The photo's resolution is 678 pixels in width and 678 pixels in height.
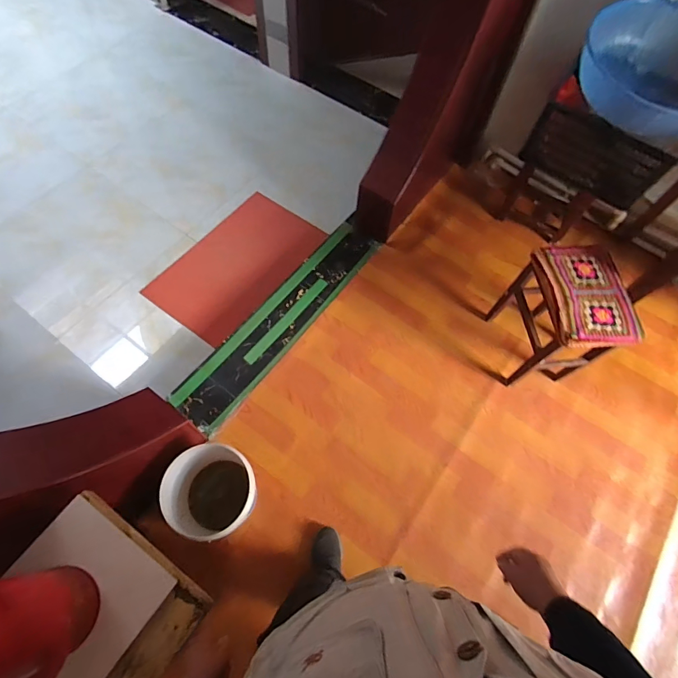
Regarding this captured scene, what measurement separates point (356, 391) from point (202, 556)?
2.667ft

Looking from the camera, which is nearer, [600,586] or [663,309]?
[600,586]

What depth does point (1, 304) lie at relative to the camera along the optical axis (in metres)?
1.845

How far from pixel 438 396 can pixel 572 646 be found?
1073mm

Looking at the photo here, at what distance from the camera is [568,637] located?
57.2cm

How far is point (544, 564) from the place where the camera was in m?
0.671

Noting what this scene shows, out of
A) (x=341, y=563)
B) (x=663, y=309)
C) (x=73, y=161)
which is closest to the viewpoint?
(x=341, y=563)

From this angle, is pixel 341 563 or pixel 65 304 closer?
pixel 341 563

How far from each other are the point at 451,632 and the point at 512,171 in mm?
2293

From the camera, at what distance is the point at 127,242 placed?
6.584 ft

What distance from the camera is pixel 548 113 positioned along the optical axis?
1.497 m

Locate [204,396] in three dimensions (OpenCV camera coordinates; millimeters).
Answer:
(-538, 233, 1568)

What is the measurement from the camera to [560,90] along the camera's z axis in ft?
4.694

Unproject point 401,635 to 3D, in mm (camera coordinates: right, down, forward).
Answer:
(49, 233, 307)

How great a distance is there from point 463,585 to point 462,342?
0.947m

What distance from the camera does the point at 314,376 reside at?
1.581 meters

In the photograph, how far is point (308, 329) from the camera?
172.6cm

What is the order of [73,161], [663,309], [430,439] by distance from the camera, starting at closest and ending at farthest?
[430,439] < [663,309] < [73,161]

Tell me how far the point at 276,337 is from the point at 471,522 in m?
1.049

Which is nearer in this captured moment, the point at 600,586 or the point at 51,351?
the point at 600,586

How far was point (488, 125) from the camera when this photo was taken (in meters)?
2.075

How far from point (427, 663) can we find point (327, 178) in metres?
2.109

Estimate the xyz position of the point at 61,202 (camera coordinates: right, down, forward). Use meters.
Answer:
(-1.459, -0.719, 2.064)
